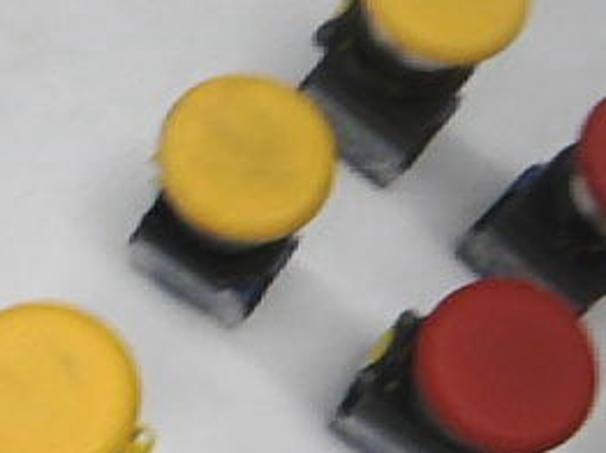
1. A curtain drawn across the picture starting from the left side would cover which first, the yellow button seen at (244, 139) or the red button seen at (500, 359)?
the yellow button
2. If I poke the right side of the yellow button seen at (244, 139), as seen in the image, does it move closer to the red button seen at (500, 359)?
no
